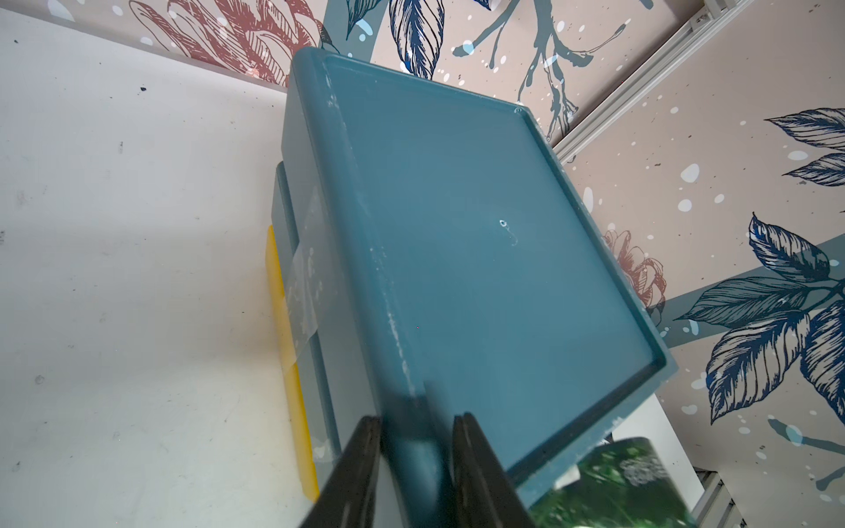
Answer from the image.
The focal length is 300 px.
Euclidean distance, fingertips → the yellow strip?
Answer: 0.205 m
